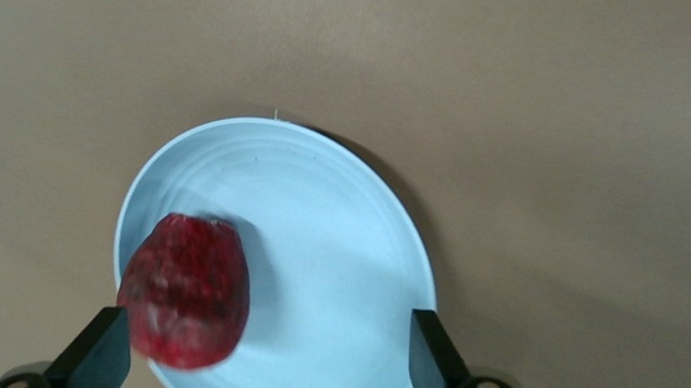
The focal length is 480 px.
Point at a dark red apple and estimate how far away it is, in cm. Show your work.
Pixel: (184, 287)
Opposite edges: (167, 364), (204, 219)
Size in pixels = √((204 - 167)² + (364 - 219)²) = 150 px
Actual size ≈ 8.0 cm
Distance = focal length × actual size / size in pixels = 480 × 8.0 / 150 = 25.6 cm
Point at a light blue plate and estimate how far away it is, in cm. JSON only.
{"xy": [315, 372], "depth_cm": 28.6}
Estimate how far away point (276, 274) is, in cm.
28.8
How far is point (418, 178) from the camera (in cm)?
25.4
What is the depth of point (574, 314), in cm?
23.9
